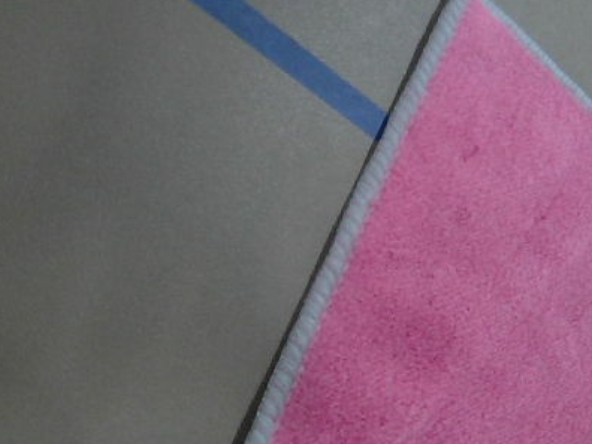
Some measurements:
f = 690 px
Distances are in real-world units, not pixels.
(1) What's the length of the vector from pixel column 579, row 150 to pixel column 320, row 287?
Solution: About 0.129 meters.
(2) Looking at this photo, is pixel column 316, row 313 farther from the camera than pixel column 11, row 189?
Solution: Yep.
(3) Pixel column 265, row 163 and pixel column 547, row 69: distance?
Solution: About 0.128 meters.
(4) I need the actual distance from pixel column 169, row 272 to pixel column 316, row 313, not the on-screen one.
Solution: About 0.045 meters.
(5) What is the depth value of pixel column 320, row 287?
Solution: About 0.200 meters.
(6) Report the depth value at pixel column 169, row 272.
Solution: About 0.179 meters.
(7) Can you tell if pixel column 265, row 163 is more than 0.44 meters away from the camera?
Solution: Nope.
